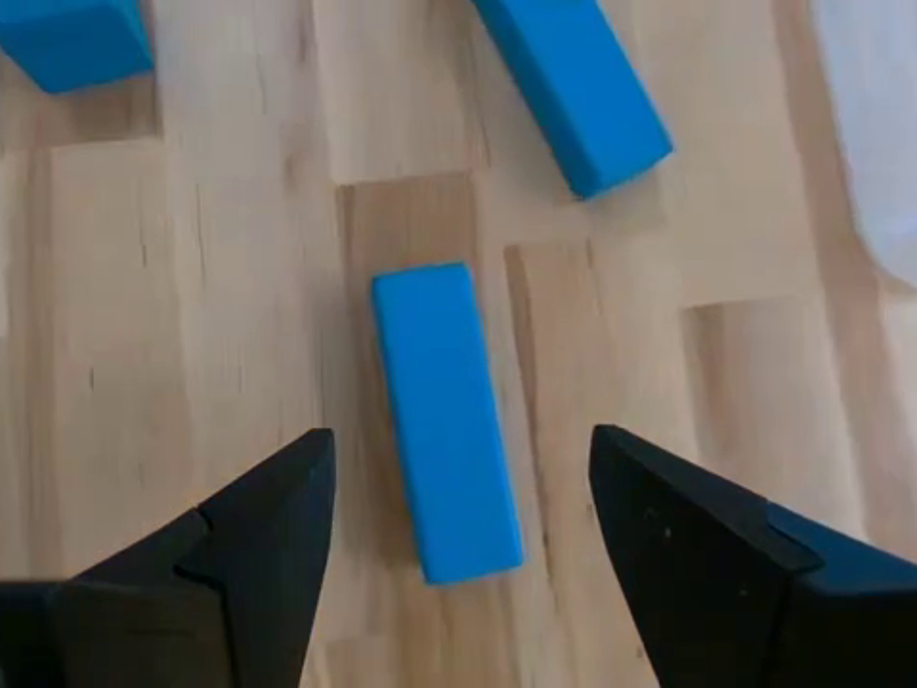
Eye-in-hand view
- horizontal and vertical fingertip correction for the blue cube at 69,39: left: 9.3 centimetres / up: 7.3 centimetres
- remaining TCP advance to the blue cube at 69,39: 6.8 centimetres
